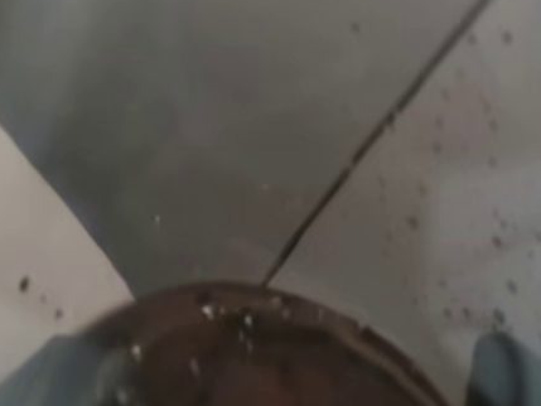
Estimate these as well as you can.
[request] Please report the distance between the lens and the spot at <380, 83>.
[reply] The spot at <380, 83> sits about 14.1 inches away.
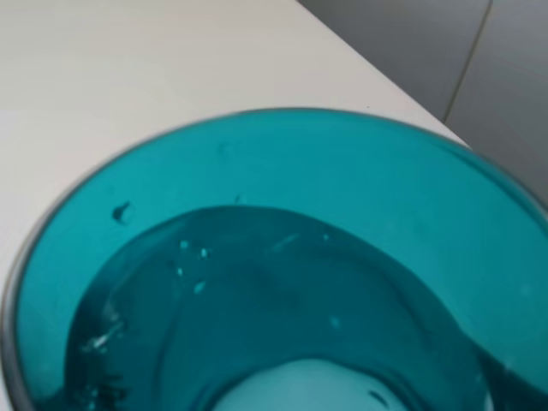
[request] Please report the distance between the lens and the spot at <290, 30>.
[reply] The spot at <290, 30> sits about 19.6 inches away.
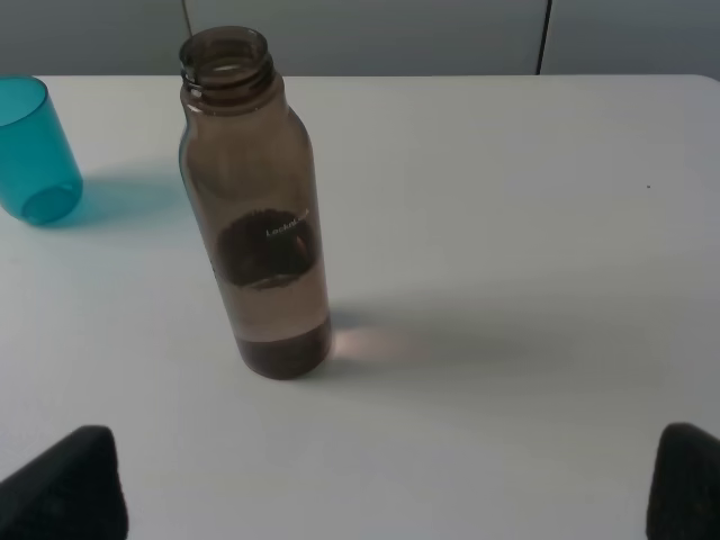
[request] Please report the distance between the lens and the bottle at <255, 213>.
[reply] The bottle at <255, 213> sits about 13.6 inches away.
